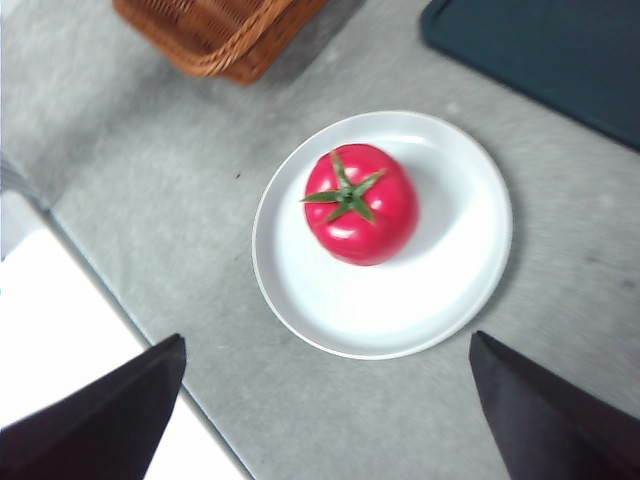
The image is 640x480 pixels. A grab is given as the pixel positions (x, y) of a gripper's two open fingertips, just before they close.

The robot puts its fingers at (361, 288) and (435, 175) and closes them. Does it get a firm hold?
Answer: No

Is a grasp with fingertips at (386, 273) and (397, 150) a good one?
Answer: Yes

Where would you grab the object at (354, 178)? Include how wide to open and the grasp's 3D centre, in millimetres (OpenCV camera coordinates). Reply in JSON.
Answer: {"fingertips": [[309, 247], [417, 169]], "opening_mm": 90, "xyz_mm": [24, -20, 305]}

